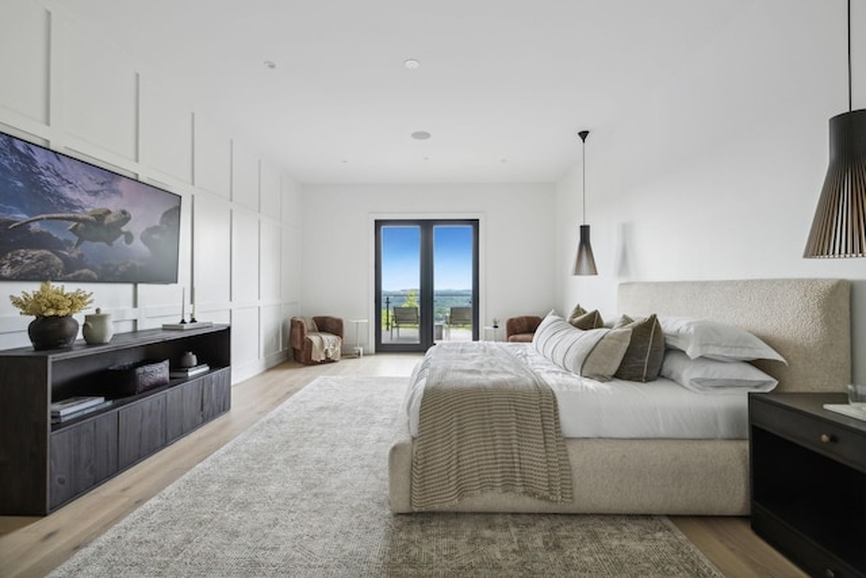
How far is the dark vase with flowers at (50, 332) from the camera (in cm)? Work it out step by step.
Endpoints: (27, 330), (79, 330)
True size ≈ 27.1 cm
Size in pixels = 79 - 27 = 52 px
Focal length ≈ 420 px
Distance = focal length · true size / size in pixels = 420 · 27.1 / 52 = 218.9 cm
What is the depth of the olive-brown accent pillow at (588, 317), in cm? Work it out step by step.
Endpoints: (570, 315), (604, 323)
True size ≈ 26.3 cm
Size in pixels = √((604 - 570)² + (323 - 315)²) = 35 px
Distance = focal length · true size / size in pixels = 420 · 26.3 / 35 = 315.6 cm
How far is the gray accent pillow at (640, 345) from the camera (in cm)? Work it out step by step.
Endpoints: (651, 314), (650, 381)
True size ≈ 36.8 cm
Size in pixels = √((651 - 650)² + (381 - 314)²) = 67 px
Distance = focal length · true size / size in pixels = 420 · 36.8 / 67 = 230.7 cm
